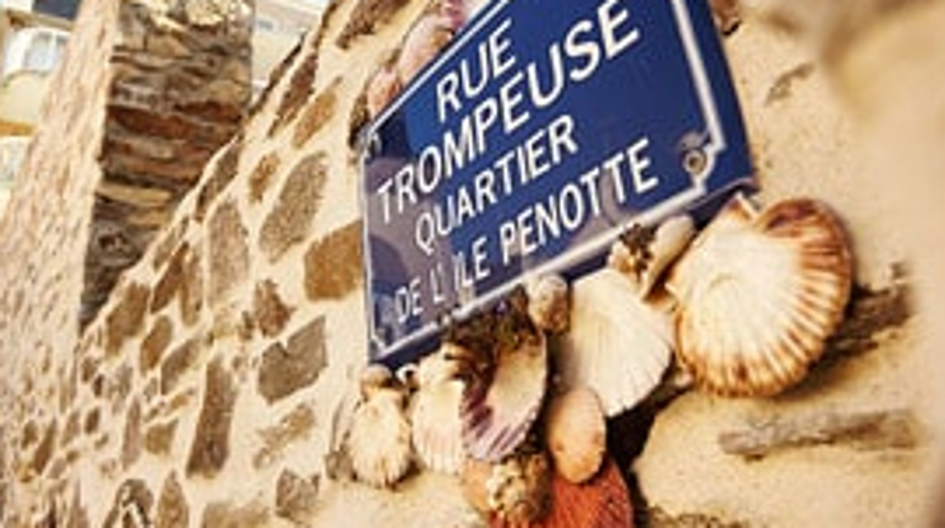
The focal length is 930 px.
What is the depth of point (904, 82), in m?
0.26
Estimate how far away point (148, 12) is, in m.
2.24
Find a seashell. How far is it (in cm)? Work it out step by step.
Position in the image: (761, 295)
Endpoints: (708, 389), (813, 201)
Size in pixels = √((813 − 708)² + (389 − 201)²) = 215 px
True size ≈ 12.6 cm
Distance from the camera = focal length × true size ÷ size in pixels = 930 × 12.6 ÷ 215 = 54.5 cm
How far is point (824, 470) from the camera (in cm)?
52.9
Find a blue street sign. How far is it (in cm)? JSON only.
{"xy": [551, 124], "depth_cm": 71.4}
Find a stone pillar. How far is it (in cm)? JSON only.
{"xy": [173, 29], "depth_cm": 228.0}
